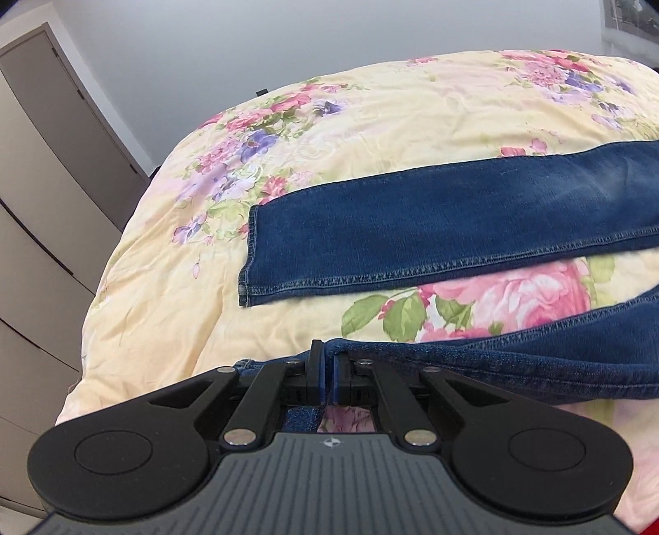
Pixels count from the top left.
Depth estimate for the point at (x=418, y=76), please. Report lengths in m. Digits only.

0.611

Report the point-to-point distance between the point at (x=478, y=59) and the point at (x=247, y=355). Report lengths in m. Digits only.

0.880

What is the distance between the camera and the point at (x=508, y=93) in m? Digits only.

0.473

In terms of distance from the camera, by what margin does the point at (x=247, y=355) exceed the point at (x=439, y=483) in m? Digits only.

0.253

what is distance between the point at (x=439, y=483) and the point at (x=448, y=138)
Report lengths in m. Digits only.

0.488

